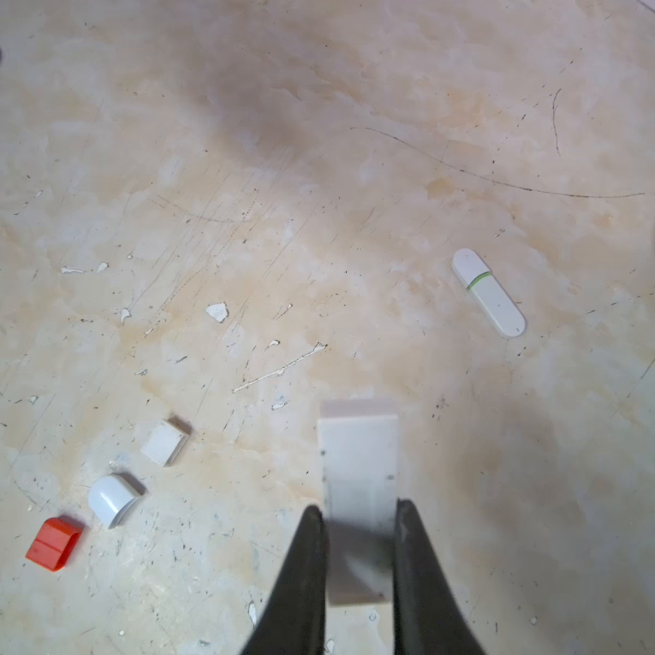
Checking the square white cap @ (164, 442) against the green-banded drive, the one with less depth is the square white cap.
The table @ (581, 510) has a depth from the camera of 7.6 inches.
Width-wise, the rounded white cap @ (114, 498) comes in at 0.8 inches.
Measured from the camera, the farther of the red cap @ (54, 542) and the squared plastic cover is the red cap.
